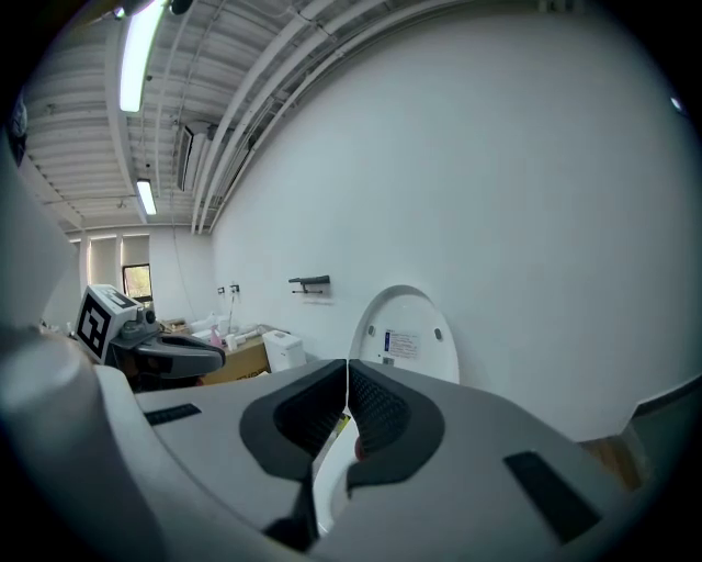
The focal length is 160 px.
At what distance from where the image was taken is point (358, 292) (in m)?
0.848

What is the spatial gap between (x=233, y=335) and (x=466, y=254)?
1.503 metres

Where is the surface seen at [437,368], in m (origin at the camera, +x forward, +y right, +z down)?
(0.521, 0.316, 0.321)

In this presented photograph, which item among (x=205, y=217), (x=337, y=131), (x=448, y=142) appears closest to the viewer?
(x=448, y=142)

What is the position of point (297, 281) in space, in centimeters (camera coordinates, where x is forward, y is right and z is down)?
(100.2, -32.3, 1.1)

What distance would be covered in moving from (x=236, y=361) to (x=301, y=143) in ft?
5.488

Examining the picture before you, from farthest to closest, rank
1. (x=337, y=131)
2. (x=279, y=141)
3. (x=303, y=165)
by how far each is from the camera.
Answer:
(x=279, y=141)
(x=303, y=165)
(x=337, y=131)

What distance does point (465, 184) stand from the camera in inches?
19.46

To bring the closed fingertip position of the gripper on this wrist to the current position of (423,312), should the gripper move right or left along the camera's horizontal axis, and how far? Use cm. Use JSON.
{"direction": "right", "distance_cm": 28.0}

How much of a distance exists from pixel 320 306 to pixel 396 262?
56.4 cm

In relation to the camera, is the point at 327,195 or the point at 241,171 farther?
the point at 241,171

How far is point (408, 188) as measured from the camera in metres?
0.632

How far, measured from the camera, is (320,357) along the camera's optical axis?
109.6 centimetres

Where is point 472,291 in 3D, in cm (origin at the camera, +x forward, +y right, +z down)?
(52.6, 44.5, 4.2)

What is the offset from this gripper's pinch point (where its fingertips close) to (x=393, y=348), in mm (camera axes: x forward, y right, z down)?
(519, 180, 222)

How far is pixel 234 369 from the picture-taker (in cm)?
94.0

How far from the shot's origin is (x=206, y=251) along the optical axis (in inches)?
136.94

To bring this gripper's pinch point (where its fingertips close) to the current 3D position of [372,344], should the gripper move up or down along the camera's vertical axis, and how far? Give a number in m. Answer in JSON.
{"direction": "down", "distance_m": 0.219}

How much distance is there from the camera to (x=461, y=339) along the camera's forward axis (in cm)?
55.8

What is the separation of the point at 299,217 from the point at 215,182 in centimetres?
184.5

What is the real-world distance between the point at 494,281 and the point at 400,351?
1.418ft

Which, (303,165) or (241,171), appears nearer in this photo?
(303,165)

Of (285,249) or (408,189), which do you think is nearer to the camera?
(408,189)

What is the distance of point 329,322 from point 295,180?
3.412 ft

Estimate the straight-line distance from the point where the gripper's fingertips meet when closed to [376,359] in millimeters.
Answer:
628

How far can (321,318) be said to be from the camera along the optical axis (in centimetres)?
104.3

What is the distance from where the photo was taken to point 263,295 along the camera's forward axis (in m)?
1.568
